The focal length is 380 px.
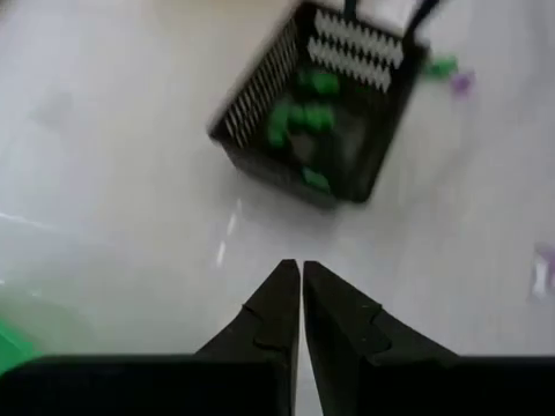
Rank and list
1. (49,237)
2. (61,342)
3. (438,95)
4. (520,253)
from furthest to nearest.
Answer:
(438,95) > (520,253) > (49,237) > (61,342)

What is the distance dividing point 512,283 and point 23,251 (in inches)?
13.71

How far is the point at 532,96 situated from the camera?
13.62 inches

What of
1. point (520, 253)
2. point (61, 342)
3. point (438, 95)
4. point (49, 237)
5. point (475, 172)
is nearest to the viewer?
point (61, 342)

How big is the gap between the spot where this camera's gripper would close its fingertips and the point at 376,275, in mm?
172

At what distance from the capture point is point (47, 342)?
232mm

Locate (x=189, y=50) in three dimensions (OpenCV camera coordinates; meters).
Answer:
(-0.080, -0.142, 0.335)

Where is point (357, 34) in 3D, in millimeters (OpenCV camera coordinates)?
(64, -139, 302)

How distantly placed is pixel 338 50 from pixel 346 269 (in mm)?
184

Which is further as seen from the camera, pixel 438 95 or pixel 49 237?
pixel 438 95

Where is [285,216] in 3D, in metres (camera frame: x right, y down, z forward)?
(0.005, 0.007, 0.280)

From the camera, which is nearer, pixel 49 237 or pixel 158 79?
pixel 49 237

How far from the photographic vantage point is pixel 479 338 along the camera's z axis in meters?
0.256

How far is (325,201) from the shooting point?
27.0 centimetres

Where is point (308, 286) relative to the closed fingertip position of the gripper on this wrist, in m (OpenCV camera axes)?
(0.000, -0.002, -0.021)

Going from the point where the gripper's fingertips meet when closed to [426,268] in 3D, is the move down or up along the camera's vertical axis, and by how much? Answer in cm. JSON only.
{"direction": "down", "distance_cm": 2.4}

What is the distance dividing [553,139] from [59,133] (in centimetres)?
41.4

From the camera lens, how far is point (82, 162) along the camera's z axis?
28.3cm

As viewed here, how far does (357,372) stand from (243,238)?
0.212 metres

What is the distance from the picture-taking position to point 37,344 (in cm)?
23.1

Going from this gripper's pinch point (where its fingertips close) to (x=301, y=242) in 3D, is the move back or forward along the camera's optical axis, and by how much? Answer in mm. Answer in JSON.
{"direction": "forward", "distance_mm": 163}

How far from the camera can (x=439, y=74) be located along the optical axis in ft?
1.131

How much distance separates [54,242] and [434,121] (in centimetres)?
31.5

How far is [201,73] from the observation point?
326mm

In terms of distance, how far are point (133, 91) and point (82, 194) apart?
0.327 ft

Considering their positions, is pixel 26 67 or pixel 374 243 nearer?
pixel 374 243

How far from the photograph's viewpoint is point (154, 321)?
0.243 m
